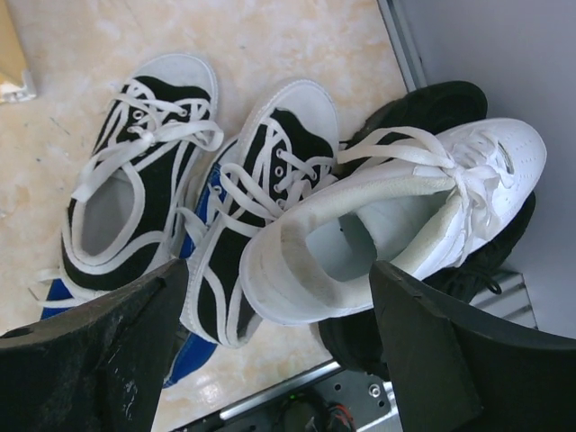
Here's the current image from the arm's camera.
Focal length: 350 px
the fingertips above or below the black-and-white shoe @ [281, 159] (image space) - below
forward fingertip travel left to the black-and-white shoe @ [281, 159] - 148mm
